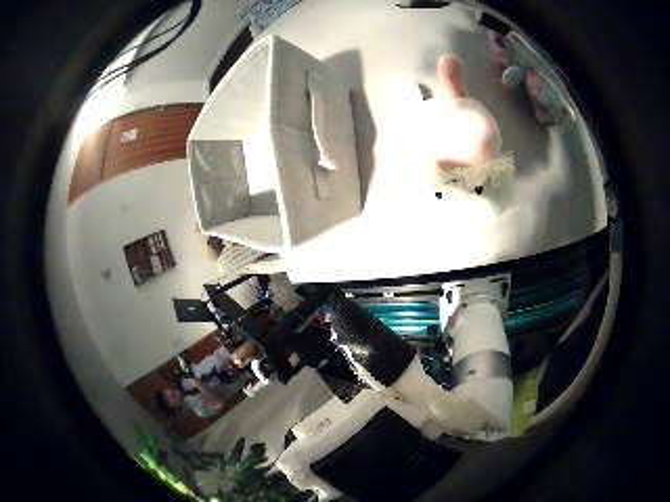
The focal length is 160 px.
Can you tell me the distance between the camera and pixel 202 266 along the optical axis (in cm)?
189.2

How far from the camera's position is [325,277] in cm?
35.1

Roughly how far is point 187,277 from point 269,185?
2396 millimetres

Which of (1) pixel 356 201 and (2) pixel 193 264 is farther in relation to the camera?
(2) pixel 193 264

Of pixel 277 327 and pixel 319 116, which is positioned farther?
pixel 277 327

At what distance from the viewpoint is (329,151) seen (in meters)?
0.141

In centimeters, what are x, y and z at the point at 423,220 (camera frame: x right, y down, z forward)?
(13.2, -3.8, 20.4)

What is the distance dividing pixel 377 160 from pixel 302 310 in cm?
80.9

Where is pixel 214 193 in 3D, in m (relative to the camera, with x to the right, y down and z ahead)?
(-0.282, -0.131, 0.317)

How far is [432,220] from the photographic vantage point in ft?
0.648

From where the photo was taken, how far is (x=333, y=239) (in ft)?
0.997

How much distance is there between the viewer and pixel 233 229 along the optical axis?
10.25 inches

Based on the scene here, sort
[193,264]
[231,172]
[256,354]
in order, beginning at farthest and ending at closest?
[193,264]
[256,354]
[231,172]

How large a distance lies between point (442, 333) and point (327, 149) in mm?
394

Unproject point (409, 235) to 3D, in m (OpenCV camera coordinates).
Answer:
(0.118, -0.018, 0.224)

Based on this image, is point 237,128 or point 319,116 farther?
point 237,128

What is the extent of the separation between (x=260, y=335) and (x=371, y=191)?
79.4cm

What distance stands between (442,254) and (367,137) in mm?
208

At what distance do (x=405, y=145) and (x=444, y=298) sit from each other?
27.0cm

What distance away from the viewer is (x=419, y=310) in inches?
11.72

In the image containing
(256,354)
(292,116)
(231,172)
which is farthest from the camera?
(256,354)

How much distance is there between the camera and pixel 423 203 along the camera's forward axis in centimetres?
19.7

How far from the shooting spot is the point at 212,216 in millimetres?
323
